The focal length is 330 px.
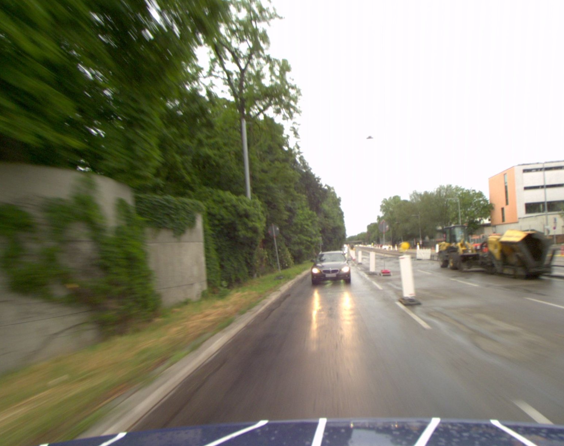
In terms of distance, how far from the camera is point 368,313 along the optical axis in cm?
783

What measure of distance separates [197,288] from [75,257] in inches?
214

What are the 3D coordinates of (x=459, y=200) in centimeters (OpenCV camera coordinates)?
(3793, -466, 6758)

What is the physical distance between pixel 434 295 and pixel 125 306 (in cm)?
852

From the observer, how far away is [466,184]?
6883 cm

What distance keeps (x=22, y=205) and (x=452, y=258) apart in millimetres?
19003

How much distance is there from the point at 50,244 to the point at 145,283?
2506 millimetres

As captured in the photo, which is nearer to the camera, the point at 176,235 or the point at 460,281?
the point at 176,235

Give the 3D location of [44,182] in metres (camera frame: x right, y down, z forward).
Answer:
(-4.57, -0.74, 7.32)

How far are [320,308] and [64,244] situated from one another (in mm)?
5908

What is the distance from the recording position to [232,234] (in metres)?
16.4

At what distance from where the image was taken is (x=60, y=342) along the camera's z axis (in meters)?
7.11

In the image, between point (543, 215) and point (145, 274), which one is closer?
point (145, 274)

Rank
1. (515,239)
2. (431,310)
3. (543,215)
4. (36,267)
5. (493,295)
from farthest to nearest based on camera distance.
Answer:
(543,215) > (515,239) > (493,295) > (431,310) > (36,267)

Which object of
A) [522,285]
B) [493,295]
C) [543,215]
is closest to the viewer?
[493,295]

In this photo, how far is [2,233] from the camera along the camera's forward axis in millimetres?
6611

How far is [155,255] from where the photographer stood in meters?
11.2

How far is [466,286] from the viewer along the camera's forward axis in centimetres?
1134

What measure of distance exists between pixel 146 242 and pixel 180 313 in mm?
2567

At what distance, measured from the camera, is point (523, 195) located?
180ft

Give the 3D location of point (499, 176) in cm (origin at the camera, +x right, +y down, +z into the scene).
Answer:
(4342, -929, 6259)

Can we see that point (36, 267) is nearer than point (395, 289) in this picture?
Yes

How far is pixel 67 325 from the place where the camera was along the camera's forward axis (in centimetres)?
724
